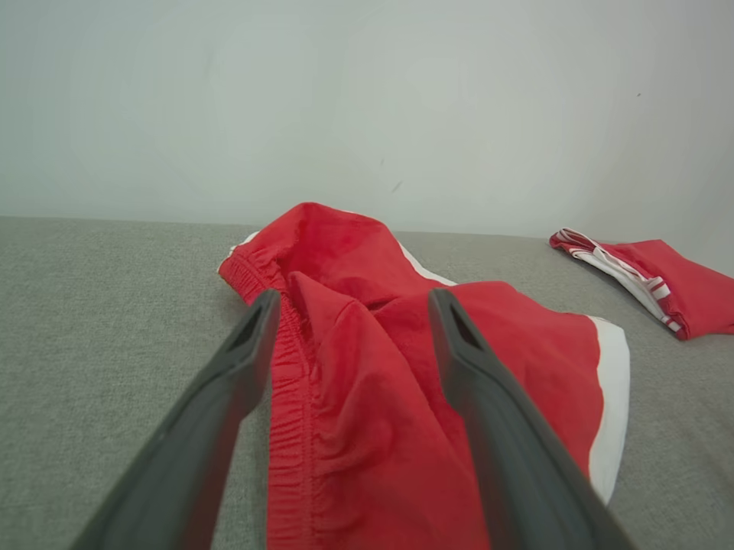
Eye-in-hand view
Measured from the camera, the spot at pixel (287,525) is 13.5 centimeters away.
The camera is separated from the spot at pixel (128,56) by 35.8 centimeters.
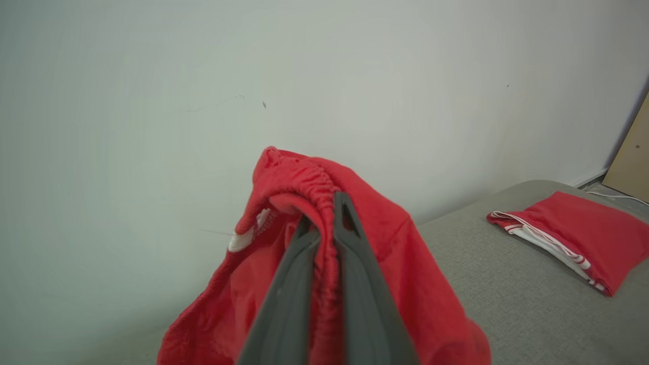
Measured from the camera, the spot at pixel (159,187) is 35.0 centimeters away.
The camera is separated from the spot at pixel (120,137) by 30.9 centimeters.
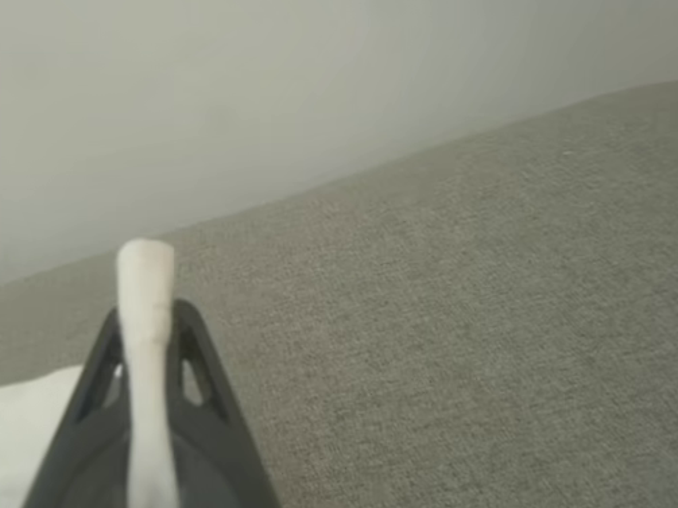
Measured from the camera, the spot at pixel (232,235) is 28.2 centimeters away.
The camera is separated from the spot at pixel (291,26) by 37.3 centimeters.
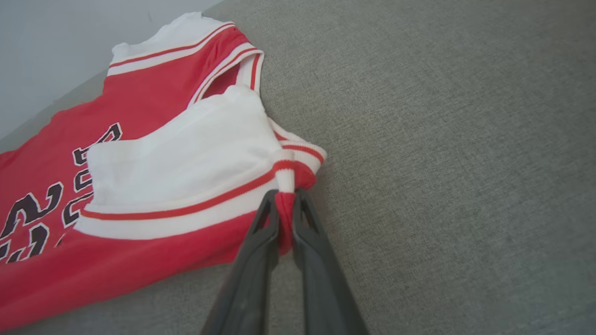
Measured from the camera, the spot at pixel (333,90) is 16.7 centimeters away.
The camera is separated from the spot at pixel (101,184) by 16.4 centimeters.
